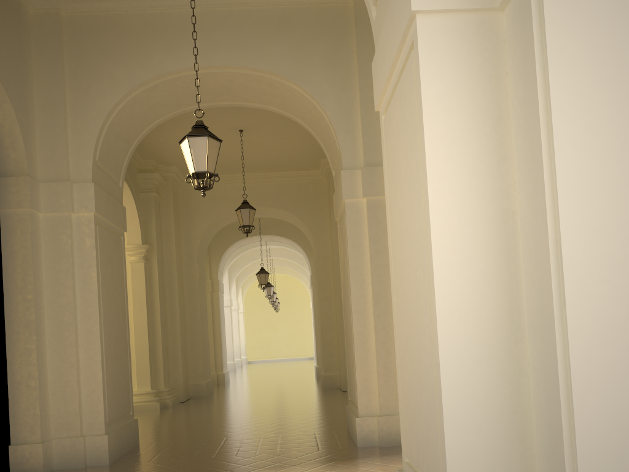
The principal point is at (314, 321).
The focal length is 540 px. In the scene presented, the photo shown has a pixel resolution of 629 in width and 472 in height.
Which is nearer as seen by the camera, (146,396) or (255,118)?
(255,118)

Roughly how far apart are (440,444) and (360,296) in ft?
14.9

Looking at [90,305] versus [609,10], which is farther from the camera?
[90,305]

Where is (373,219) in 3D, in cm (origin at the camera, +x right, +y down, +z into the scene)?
(85, -147, 773)

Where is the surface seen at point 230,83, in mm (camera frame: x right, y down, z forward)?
(-1315, -3703, 8374)

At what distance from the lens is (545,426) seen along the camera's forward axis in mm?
3118

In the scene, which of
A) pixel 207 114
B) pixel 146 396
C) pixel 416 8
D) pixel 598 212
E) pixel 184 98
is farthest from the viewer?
pixel 146 396

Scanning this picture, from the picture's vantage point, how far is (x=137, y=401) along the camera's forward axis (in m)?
13.7

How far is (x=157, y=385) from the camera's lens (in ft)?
46.8

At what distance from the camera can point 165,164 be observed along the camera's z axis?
1482 cm

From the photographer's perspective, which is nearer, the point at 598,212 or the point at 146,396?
the point at 598,212

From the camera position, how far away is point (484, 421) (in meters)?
3.27

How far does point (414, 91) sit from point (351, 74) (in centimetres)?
489

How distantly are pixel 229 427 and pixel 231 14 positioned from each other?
689 centimetres

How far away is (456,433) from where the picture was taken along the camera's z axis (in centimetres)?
326

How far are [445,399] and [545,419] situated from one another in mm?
572

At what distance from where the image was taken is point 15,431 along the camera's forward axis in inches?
281

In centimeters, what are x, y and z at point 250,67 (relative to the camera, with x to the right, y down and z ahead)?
(-93, -370, 781)

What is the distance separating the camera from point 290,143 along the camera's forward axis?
544 inches

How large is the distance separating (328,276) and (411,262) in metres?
12.5

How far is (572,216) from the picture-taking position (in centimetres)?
292

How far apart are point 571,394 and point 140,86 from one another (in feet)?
24.1

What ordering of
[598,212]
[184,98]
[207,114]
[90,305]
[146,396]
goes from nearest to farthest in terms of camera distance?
[598,212] < [90,305] < [184,98] < [207,114] < [146,396]
